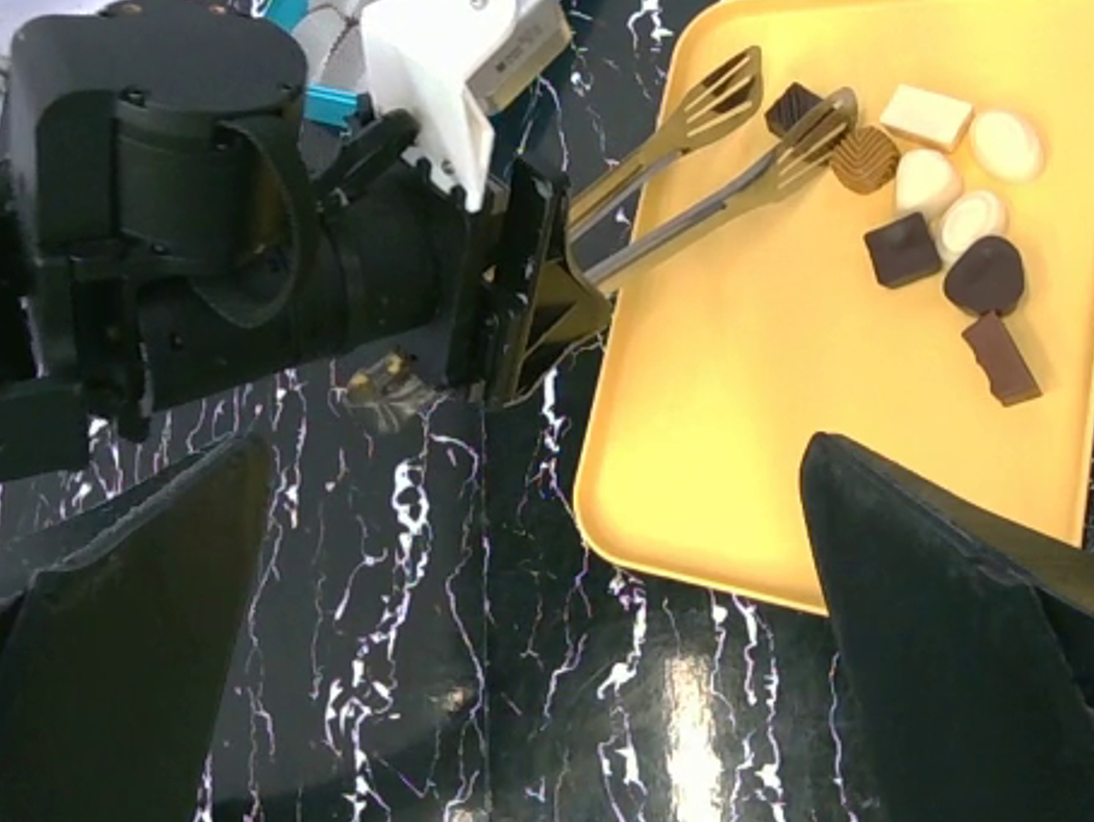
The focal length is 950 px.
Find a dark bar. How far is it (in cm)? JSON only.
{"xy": [1003, 357], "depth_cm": 37.9}
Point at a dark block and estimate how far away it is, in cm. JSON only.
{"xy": [798, 109], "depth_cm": 46.5}
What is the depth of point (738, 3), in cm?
50.9
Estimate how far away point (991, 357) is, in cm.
38.3
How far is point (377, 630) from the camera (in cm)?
52.3
